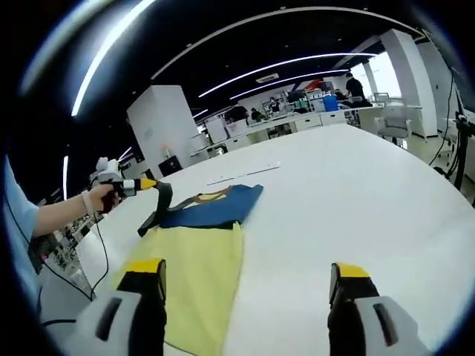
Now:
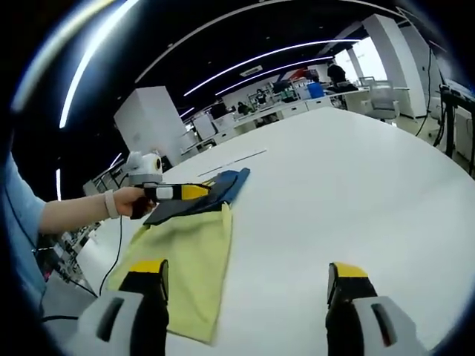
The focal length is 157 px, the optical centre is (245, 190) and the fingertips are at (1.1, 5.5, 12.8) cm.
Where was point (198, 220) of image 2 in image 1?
[207, 235]
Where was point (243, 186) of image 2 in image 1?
[255, 205]
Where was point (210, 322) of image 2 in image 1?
[218, 342]
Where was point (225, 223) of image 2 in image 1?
[235, 244]
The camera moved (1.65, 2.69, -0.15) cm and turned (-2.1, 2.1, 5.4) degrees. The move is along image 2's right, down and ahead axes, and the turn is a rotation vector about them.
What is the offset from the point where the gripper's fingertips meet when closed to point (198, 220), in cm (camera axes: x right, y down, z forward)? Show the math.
Match in image 1: (207, 235)
Lens distortion: too large to triangulate
Estimated depth ~ 30.0 cm
Right of the camera ~ -9.4 cm
Down from the camera ~ 6.0 cm
From the fingertips = (right, down, depth) - fingertips = (-9.4, 6.0, 30.0) - (1.1, 5.5, 12.8) = (-10.5, 0.5, 17.2) cm
Would the fingertips close on that exact spot? no
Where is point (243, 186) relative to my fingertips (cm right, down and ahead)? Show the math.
Match in image 1: (255, 205)
Lens distortion: small
Corrected for the turn = (255, 205) rotated by (2.1, -2.1, -5.4) degrees = (250, 198)
Shift in y = 198 - 186 = 12 px
Pixels from centre = 198 - 190 = 8 px
Depth = (focal length * move down - pixels from centre * move ahead) / shift = (157 * 2.69 - 8 * (-0.15)) / 12 = (422.33 - (-1.2)) / 12 = 423.53 / 12 = 35.3 cm
Right of the camera ~ -0.6 cm
Down from the camera ~ -0.9 cm
From the fingertips = (right, down, depth) - fingertips = (-0.6, -0.9, 35.3) - (1.1, 5.5, 12.8) = (-1.7, -6.4, 22.5) cm
Would the fingertips close on that exact spot? no
